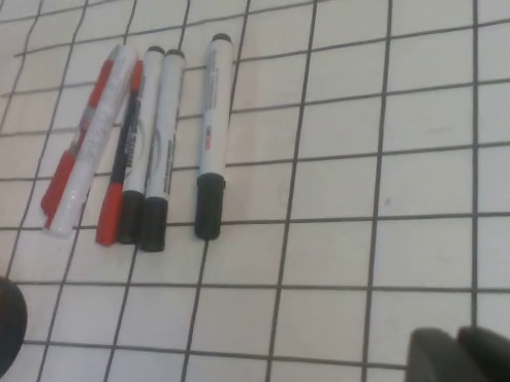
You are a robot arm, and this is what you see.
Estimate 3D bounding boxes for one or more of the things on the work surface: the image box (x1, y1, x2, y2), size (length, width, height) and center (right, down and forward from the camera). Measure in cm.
black whiteboard marker: [195, 34, 233, 240]; [14.3, 1.6, 1.5]; [-2.4, -3.5, 39.3] cm

